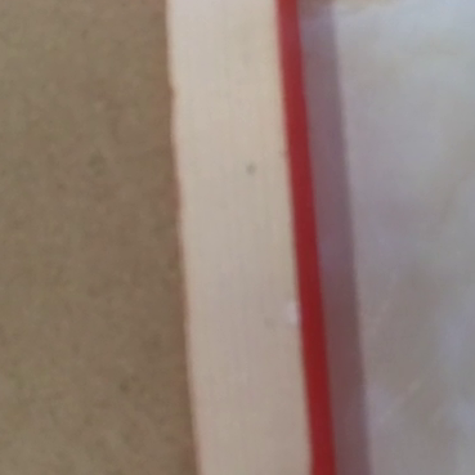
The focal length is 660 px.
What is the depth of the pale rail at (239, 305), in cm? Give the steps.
Actual span ≈ 1.6 cm
Endpoints: (185, 309), (296, 301)
Span in the image = sqrt((296 - 185)^2 + (309 - 301)^2) = 111 px
Distance = focal length * actual span / span in the image = 660 * 1.6 / 111 = 9.5 cm
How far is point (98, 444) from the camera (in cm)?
9.7
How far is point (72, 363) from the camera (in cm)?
9.8
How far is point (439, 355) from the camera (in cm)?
9.3
